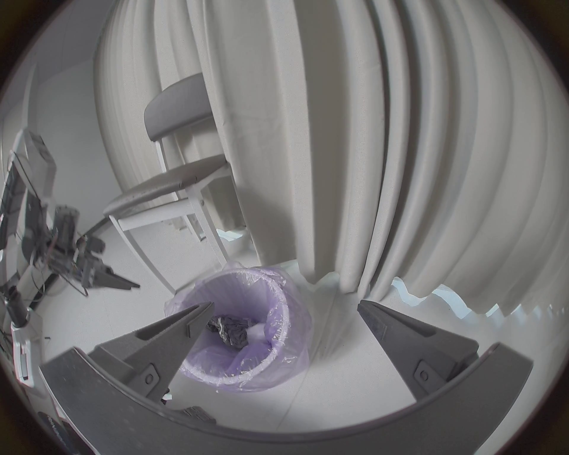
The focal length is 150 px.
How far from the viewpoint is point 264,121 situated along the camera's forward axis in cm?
33.1

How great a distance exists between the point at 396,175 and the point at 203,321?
0.30 m

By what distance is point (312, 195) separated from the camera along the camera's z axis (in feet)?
1.05

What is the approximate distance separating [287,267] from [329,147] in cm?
48.1

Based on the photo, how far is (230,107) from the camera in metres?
0.30

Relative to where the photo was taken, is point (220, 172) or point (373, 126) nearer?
point (373, 126)

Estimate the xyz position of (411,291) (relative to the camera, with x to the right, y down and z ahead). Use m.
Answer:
(0.420, 0.206, 0.387)

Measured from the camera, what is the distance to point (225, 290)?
324 mm

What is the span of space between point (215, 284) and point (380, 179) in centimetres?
39.9

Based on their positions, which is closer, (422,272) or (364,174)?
(364,174)

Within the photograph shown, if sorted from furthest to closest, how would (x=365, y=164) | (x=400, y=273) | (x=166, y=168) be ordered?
1. (x=166, y=168)
2. (x=400, y=273)
3. (x=365, y=164)

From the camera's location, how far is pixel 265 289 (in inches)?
11.99

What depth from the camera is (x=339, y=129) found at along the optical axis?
0.27 meters

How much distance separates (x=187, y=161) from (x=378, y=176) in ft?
2.73

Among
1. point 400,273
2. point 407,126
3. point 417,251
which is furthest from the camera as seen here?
point 400,273

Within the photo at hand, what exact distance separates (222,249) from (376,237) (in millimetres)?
399

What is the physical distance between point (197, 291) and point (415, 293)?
2.059ft

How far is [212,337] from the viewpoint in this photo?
0.27 m

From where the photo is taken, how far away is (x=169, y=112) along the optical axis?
43.8 cm

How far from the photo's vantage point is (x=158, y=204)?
325 mm

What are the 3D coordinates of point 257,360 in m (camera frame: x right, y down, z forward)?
(-0.039, 0.202, 0.186)

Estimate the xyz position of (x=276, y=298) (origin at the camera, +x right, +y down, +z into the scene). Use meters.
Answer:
(-0.012, 0.129, 0.269)
